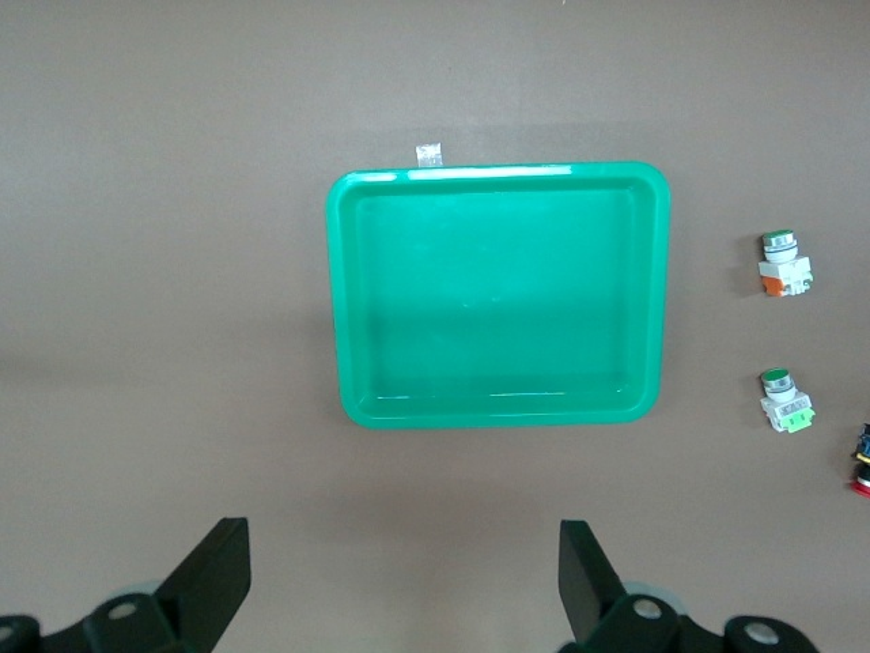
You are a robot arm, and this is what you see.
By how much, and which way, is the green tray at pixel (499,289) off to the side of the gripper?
Right by 7.2 centimetres.
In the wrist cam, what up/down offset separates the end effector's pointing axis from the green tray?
Up by 7.3 centimetres.
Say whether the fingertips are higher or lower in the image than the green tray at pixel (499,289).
Lower.
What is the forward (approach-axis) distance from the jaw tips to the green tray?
About 39.2 centimetres.
